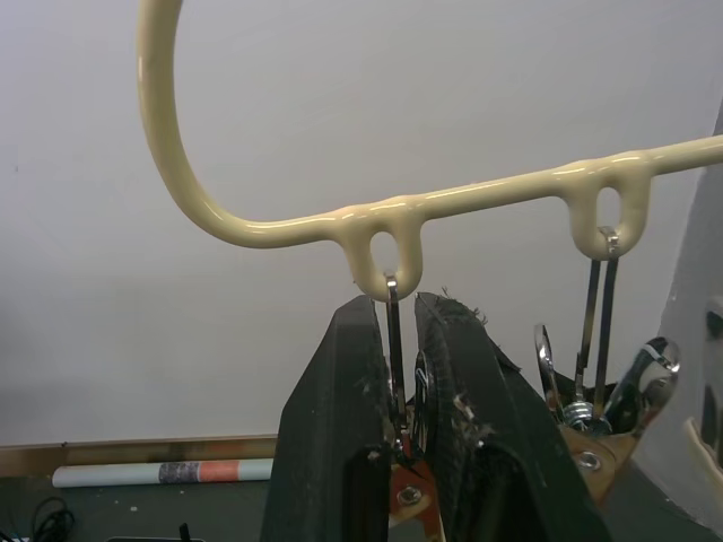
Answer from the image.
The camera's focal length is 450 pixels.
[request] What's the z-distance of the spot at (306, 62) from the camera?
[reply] 70.6 cm
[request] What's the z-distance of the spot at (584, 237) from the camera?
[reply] 10.1 cm
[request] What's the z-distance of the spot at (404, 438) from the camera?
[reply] 8.1 cm
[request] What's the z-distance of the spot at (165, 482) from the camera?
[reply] 99.3 cm
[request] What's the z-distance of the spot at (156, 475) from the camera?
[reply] 99.1 cm
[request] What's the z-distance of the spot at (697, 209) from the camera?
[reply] 76.5 cm
